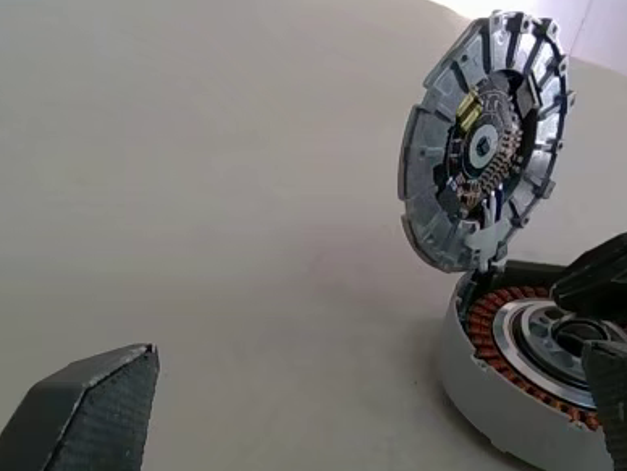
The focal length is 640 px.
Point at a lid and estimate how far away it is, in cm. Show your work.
Location: (482, 148)
Edge pixels: (453, 270), (513, 14)
Apparent size = √((513 - 453)² + (270 - 14)²) = 263 px
Physical size ≈ 8.8 cm
Depth = focal length × physical size / apparent size = 640 × 8.8 / 263 = 21.4 cm
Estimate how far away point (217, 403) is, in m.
0.203
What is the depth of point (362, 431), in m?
0.205
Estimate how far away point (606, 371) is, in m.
0.097
